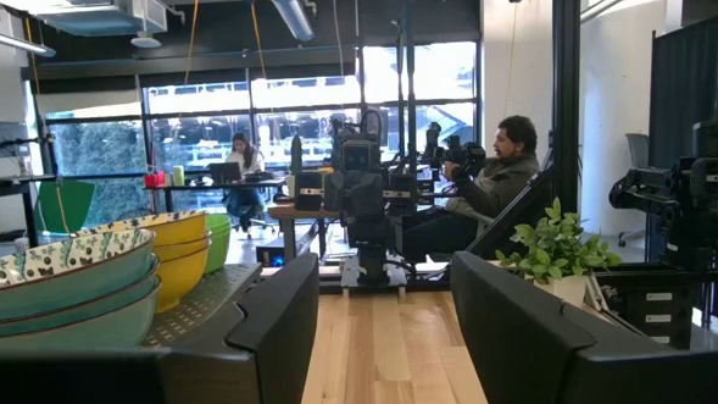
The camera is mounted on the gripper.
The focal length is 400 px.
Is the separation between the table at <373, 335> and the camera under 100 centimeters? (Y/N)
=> Y
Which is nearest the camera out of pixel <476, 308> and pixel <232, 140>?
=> pixel <476, 308>
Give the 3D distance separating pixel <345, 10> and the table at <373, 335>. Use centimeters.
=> roughly 378 centimeters
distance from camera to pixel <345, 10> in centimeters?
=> roughly 378 centimeters
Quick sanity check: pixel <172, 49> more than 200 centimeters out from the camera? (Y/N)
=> Y
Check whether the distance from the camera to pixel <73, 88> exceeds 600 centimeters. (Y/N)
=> N
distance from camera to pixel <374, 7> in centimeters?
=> roughly 376 centimeters
